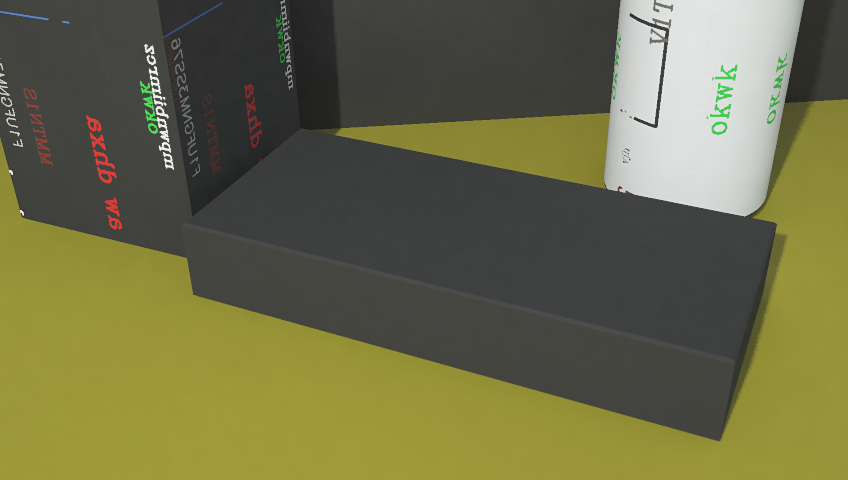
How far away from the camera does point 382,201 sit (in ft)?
0.953

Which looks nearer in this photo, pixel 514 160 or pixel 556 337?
pixel 556 337

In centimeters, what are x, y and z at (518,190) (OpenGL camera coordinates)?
(2.8, 1.4, -29.4)

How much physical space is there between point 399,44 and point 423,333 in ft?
0.475

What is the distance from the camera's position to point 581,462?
237mm

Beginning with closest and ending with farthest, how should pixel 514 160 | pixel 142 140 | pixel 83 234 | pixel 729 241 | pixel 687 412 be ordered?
pixel 687 412 → pixel 729 241 → pixel 142 140 → pixel 83 234 → pixel 514 160

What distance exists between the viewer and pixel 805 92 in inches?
15.71

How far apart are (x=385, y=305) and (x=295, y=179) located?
0.059 meters

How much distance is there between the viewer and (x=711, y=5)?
0.278 metres

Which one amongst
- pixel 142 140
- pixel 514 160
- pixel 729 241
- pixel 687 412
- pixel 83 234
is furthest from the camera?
pixel 514 160

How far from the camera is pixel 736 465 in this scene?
236 millimetres

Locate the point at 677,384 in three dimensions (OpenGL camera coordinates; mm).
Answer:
(60, -34, -238)

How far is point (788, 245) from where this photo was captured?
31.4cm

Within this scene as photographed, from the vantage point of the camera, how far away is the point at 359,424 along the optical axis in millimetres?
249

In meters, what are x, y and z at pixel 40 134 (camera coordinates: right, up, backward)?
(-0.118, 0.032, -0.309)

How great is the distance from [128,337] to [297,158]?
2.97 inches

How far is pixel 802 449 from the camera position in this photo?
240 millimetres

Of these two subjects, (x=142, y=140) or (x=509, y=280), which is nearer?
(x=509, y=280)

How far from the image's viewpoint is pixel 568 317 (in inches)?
9.55

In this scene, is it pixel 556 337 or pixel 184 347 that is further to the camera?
pixel 184 347

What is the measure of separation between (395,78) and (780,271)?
157 mm

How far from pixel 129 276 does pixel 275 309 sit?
0.173 ft

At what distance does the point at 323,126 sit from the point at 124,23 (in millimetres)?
121
